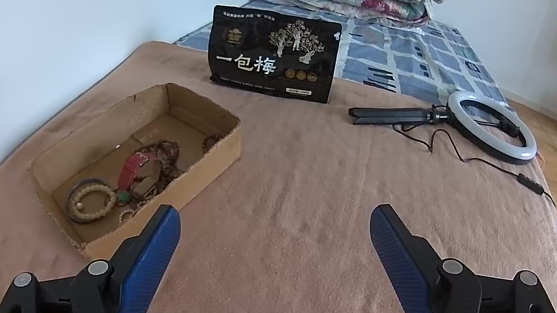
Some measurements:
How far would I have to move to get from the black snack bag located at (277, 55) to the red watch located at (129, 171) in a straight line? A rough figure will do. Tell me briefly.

approx 325 millimetres

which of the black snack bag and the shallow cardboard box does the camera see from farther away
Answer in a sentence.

The black snack bag is the farther one.

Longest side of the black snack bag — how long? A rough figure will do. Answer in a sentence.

That's around 234 millimetres.

